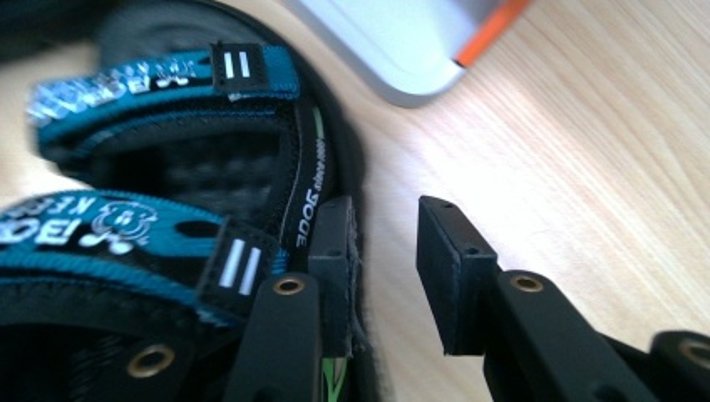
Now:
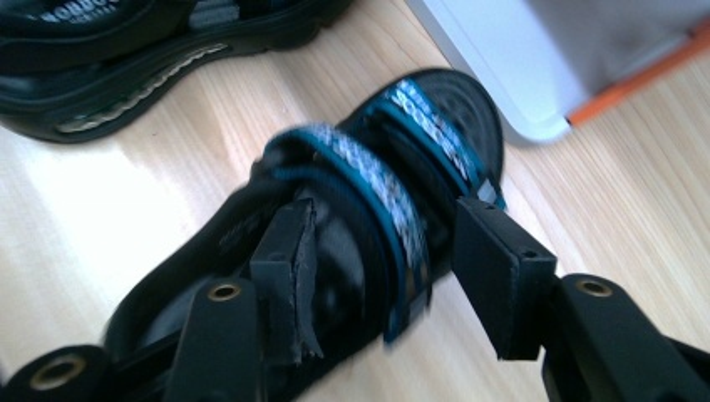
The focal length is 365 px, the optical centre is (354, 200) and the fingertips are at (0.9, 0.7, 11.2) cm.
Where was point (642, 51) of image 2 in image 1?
out of view
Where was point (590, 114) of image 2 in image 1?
[482, 47]
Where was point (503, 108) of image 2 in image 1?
[378, 67]
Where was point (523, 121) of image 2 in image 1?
[405, 77]
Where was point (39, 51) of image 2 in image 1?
out of view
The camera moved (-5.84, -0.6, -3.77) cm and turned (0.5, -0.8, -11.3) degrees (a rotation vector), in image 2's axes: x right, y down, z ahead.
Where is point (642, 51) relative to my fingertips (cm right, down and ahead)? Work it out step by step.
Same point in image 1: out of view, so can't triangulate
Depth by eye ≈ 21.8 cm
Right of the camera ≈ 17.4 cm
Down from the camera ≈ -9.0 cm
From the fingertips = (right, down, depth) − fingertips = (17.4, -9.0, 21.8) − (0.9, 0.7, 11.2) = (16.5, -9.7, 10.6) cm
If I closed now, would that point be between the fingertips? no
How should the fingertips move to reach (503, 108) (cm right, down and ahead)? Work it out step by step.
Same point in image 1: (378, 67)
Lens distortion: small
Without the rotation = (378, 67) rotated by (-0.5, 0.8, 11.3) degrees = (408, 78)
Parallax in x = 408 − 503 = -95 px
Pixels from centre = 408 − 354 = 54 px
Depth = (focal length × move right − pixels from centre × move ahead) ÷ parallax = (365 × (-5.84) − 54 × (-3.77)) ÷ (-95) = (-2131.6 − (-203.58)) ÷ (-95) = -1928.02 ÷ (-95) = 20.3 cm
Right of the camera = (x − centre x) × depth ÷ focal length = (503 − 354) × 20.3 ÷ 365 = 8.3 cm
Down from the camera = (y − centre y) × depth ÷ focal length = (108 − 200) × 20.3 ÷ 365 = -5.1 cm
From the fingertips = (right, down, depth) − fingertips = (8.3, -5.1, 20.3) − (0.9, 0.7, 11.2) = (7.4, -5.8, 9.1) cm
If I closed now, would that point be between the fingertips? no
